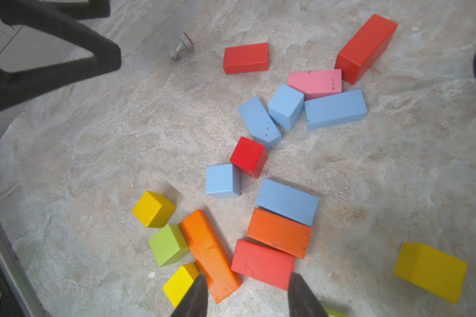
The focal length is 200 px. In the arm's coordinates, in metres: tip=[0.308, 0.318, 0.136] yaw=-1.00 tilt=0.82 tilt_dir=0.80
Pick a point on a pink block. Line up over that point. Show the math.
Pink block: at (319, 84)
Spot straight below the gripper: (274, 263)
Error right in the picture ~ 0.060 m
Error up in the picture ~ 0.185 m
Picture right, in the arm's axes = (cos(yaw), sin(yaw)) = (cos(-1.00), sin(-1.00)) = (0.540, -0.841)
Picture up, in the arm's axes = (-sin(yaw), cos(yaw)) = (0.841, 0.540)
Move = error right * picture right + error up * picture up = 0.060 * (0.540, -0.841) + 0.185 * (0.841, 0.540) = (0.188, 0.049) m
New position = tip + move = (0.308, 0.318) + (0.188, 0.049) = (0.496, 0.367) m
Length of the move = sqrt(0.188**2 + 0.049**2) = 0.194 m
Lined up before moving (within 0.02 m)? 0.194 >= 0.02, so no
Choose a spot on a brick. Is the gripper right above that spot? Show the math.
Brick: at (359, 53)
Spot straight below the gripper: (274, 263)
Error right in the picture ~ 0.103 m
Error up in the picture ~ 0.199 m
Picture right, in the arm's axes = (cos(yaw), sin(yaw)) = (cos(-1.00), sin(-1.00)) = (0.540, -0.841)
Picture up, in the arm's axes = (-sin(yaw), cos(yaw)) = (0.841, 0.540)
Move = error right * picture right + error up * picture up = 0.103 * (0.540, -0.841) + 0.199 * (0.841, 0.540) = (0.223, 0.021) m
New position = tip + move = (0.308, 0.318) + (0.223, 0.021) = (0.531, 0.339) m
Length of the move = sqrt(0.223**2 + 0.021**2) = 0.224 m
Lined up (within 0.02 m)? 0.224 >= 0.02, so no
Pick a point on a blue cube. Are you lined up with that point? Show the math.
Blue cube: at (222, 176)
Spot straight below the gripper: (274, 263)
Error right in the picture ~ -0.052 m
Error up in the picture ~ 0.082 m
Picture right, in the arm's axes = (cos(yaw), sin(yaw)) = (cos(-1.00), sin(-1.00)) = (0.540, -0.841)
Picture up, in the arm's axes = (-sin(yaw), cos(yaw)) = (0.841, 0.540)
Move = error right * picture right + error up * picture up = -0.052 * (0.540, -0.841) + 0.082 * (0.841, 0.540) = (0.041, 0.088) m
New position = tip + move = (0.308, 0.318) + (0.041, 0.088) = (0.349, 0.406) m
Length of the move = sqrt(0.041**2 + 0.088**2) = 0.097 m
Lined up (within 0.02 m)? 0.097 >= 0.02, so no
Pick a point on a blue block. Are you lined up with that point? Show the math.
Blue block: at (295, 205)
Spot straight below the gripper: (274, 263)
Error right in the picture ~ 0.025 m
Error up in the picture ~ 0.053 m
Picture right, in the arm's axes = (cos(yaw), sin(yaw)) = (cos(-1.00), sin(-1.00)) = (0.540, -0.841)
Picture up, in the arm's axes = (-sin(yaw), cos(yaw)) = (0.841, 0.540)
Move = error right * picture right + error up * picture up = 0.025 * (0.540, -0.841) + 0.053 * (0.841, 0.540) = (0.058, 0.008) m
New position = tip + move = (0.308, 0.318) + (0.058, 0.008) = (0.366, 0.326) m
Length of the move = sqrt(0.058**2 + 0.008**2) = 0.059 m
Lined up (within 0.02 m)? 0.059 >= 0.02, so no
